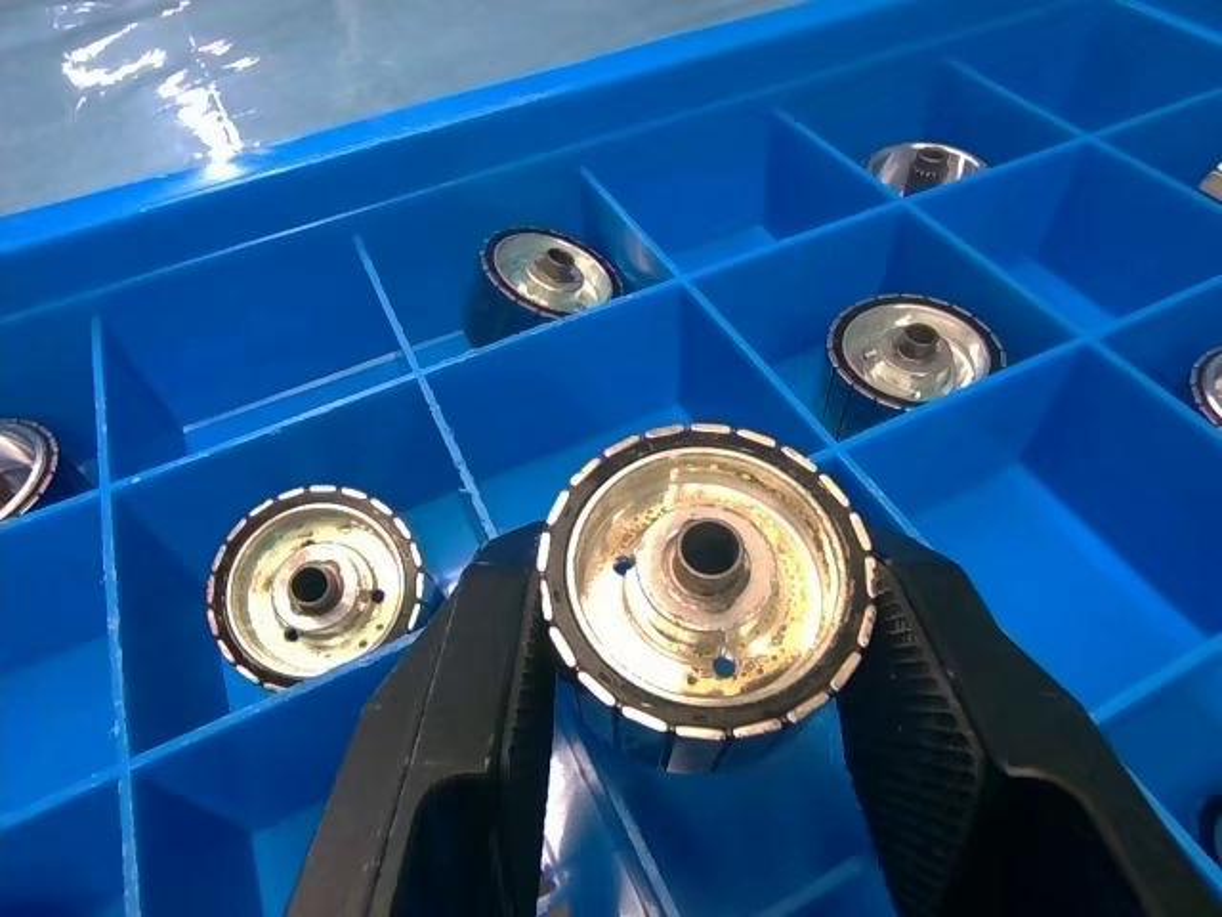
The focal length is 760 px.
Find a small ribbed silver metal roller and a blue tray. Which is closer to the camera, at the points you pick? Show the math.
Small ribbed silver metal roller: pixel (707, 562), depth ≈ 8.1 cm
Blue tray: pixel (222, 400), depth ≈ 17.3 cm
Comparison: 8.1 < 17.3
Closer: small ribbed silver metal roller
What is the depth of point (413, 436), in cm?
14.8
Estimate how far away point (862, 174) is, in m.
0.178
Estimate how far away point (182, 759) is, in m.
0.101
